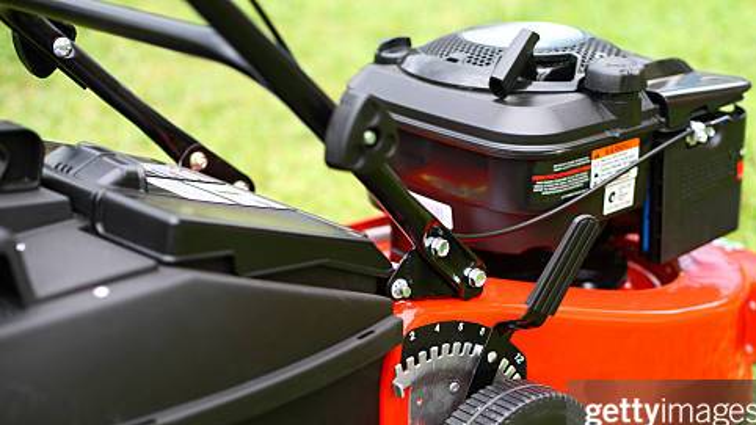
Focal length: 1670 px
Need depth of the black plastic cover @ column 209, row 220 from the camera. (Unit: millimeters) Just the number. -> 1228
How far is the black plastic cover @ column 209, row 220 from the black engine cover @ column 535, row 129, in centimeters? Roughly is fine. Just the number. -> 33
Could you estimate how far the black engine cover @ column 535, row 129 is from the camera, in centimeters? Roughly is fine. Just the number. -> 143
